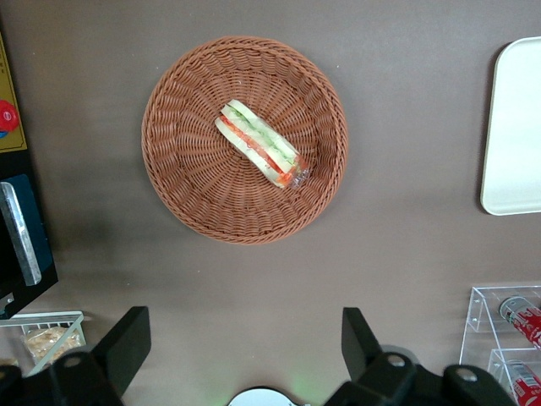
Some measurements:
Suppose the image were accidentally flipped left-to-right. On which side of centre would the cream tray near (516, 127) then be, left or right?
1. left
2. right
1

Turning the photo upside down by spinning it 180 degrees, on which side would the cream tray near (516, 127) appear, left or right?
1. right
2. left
2

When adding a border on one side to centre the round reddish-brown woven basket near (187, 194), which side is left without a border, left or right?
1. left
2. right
2

